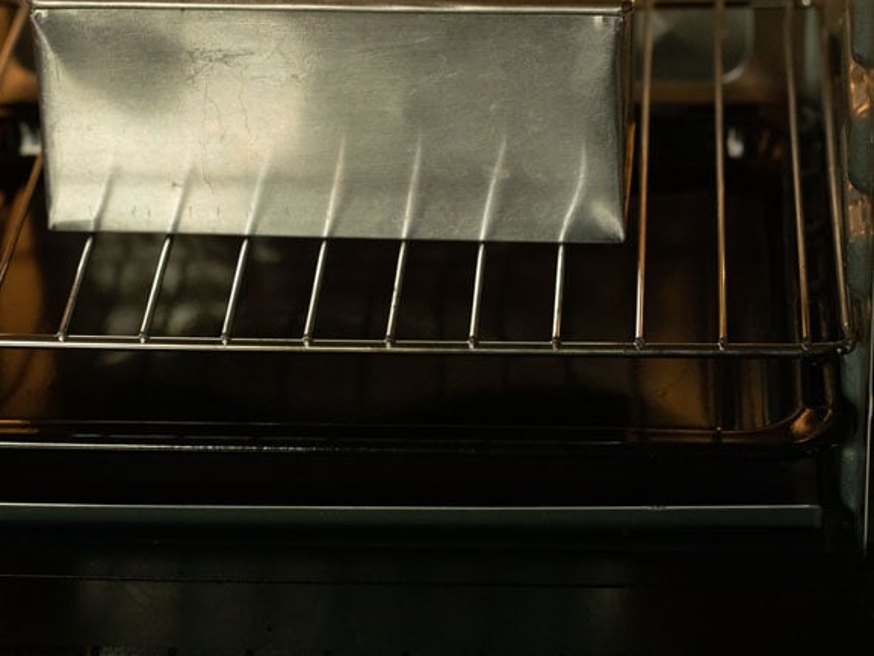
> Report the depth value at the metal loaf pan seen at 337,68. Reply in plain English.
I'd say 95.1 cm.
